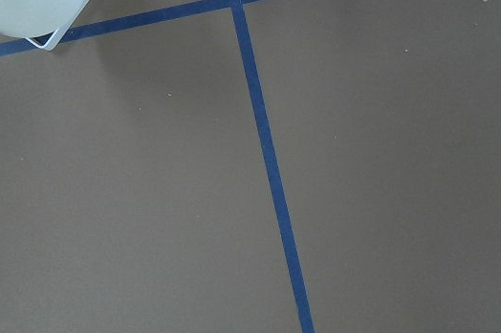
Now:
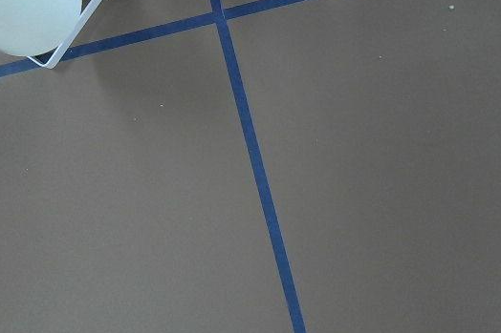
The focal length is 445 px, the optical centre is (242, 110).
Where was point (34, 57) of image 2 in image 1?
[32, 39]
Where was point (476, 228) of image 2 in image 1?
[498, 235]
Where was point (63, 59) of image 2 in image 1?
[63, 41]
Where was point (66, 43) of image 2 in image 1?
[67, 23]
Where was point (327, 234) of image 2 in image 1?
[342, 237]
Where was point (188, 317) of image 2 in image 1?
[192, 320]
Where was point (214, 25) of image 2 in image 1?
[229, 9]
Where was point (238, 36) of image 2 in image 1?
[255, 22]
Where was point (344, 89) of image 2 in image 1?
[366, 83]
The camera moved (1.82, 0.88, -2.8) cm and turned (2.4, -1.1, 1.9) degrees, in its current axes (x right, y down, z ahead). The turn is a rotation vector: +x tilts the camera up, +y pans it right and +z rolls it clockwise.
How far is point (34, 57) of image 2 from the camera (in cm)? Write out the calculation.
In image 1: (32, 39)
Lens distortion: small
Without the rotation = (32, 39) rotated by (-2.4, 1.1, -1.9) degrees = (42, 65)
Shift in x = 42 − 34 = 8 px, too small to triangulate
Estimated depth ≈ 38.1 cm
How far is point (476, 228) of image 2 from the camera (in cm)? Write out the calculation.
In image 1: (498, 235)
Lens distortion: small
Without the rotation = (498, 235) rotated by (-2.4, 1.1, -1.9) degrees = (517, 248)
Shift in x = 517 − 476 = 41 px
Pixels from centre = 517 − 242 = 275 px
Depth = (focal length × move right − pixels from centre × move ahead) / shift = (445 × 1.82 − 275 × (-2.8)) / 41 = (809.9 − (-770)) / 41 = 1579.9 / 41 = 38.5 cm
